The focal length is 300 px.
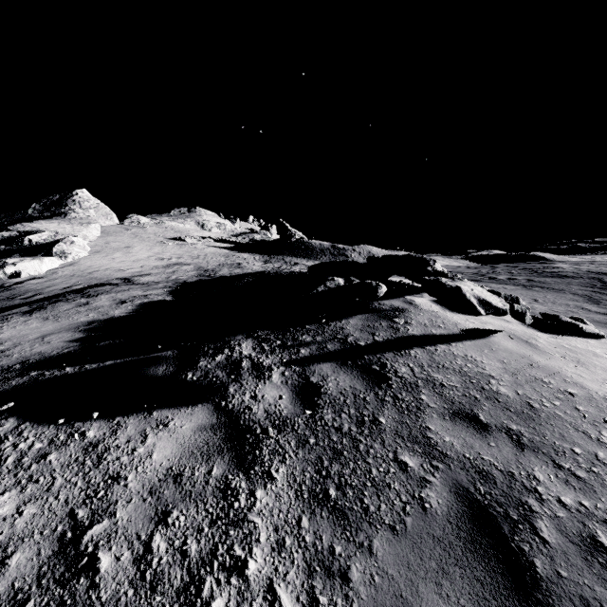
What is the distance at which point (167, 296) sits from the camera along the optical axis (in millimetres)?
10500

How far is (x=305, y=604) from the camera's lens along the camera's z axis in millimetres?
2094

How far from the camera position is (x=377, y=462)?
3131 mm

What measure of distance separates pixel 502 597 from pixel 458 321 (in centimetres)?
472

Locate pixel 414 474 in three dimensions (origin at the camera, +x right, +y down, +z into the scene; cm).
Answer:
(110, 168, 298)

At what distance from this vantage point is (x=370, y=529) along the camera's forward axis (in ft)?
8.33

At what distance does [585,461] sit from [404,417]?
1.73 meters

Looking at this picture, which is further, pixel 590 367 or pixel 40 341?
pixel 40 341

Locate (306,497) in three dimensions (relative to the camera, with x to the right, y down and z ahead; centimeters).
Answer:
(3, 180, 282)

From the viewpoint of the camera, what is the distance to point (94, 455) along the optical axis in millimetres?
2939

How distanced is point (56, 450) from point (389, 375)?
3.99 meters

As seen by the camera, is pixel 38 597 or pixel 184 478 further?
pixel 184 478

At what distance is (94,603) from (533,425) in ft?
14.1

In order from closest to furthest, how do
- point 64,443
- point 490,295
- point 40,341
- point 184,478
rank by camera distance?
point 184,478, point 64,443, point 490,295, point 40,341

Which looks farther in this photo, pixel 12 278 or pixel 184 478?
pixel 12 278

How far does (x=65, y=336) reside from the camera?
20.3 ft

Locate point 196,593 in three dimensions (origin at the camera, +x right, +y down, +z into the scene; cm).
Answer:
(-73, 198, 208)

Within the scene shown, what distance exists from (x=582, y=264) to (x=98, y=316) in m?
27.9

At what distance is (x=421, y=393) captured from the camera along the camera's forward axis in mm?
4082

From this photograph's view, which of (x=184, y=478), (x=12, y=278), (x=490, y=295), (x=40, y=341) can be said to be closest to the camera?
(x=184, y=478)

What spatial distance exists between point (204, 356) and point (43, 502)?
2497mm

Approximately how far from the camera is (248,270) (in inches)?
1029

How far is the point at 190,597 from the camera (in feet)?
6.74
